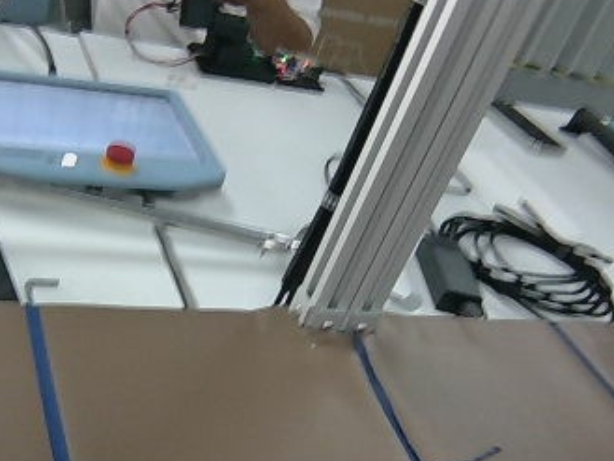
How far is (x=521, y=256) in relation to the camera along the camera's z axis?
108.1 centimetres

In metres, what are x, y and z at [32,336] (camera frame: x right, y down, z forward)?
(-0.183, 0.071, 0.562)

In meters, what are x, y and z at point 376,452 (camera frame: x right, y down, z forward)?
(0.047, 0.152, 0.590)

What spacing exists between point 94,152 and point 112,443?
1.402 ft

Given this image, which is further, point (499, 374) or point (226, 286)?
point (226, 286)

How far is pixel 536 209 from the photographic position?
1.221 m

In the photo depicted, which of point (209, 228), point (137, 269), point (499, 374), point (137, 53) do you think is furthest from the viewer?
point (137, 53)

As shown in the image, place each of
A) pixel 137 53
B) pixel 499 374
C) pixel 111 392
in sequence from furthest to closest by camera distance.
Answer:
pixel 137 53, pixel 499 374, pixel 111 392

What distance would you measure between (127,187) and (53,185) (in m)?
0.085

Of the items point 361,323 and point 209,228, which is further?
point 209,228

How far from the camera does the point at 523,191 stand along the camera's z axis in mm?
1263

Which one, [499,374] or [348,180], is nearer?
[348,180]

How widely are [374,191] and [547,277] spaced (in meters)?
0.515

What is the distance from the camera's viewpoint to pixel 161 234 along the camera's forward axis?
852mm

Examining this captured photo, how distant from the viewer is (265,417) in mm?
580

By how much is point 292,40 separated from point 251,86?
382mm

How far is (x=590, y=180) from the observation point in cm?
139.3

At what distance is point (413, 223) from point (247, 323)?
0.145m

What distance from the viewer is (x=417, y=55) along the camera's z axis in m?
0.560

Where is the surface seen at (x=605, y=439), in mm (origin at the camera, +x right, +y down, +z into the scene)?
(237, 167, 700)

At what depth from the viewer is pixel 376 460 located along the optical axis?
1.919 feet

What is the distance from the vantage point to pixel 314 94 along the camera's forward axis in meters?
1.301

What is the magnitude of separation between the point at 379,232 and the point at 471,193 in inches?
23.56
